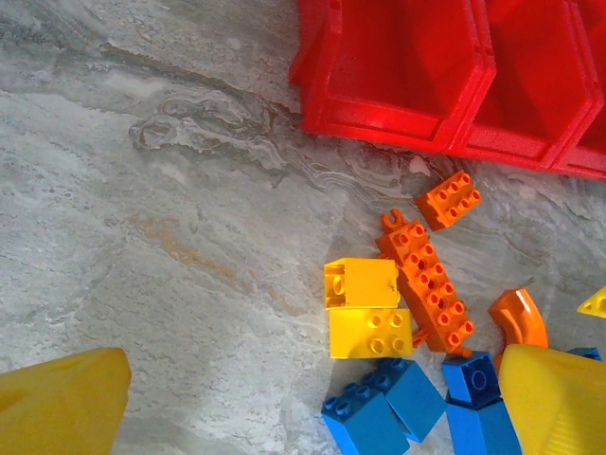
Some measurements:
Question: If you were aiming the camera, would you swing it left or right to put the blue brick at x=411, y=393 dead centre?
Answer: right

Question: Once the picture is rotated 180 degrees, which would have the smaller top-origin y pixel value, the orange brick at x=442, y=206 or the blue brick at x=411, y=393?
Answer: the blue brick

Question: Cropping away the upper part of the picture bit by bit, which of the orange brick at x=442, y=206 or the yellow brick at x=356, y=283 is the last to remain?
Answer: the yellow brick

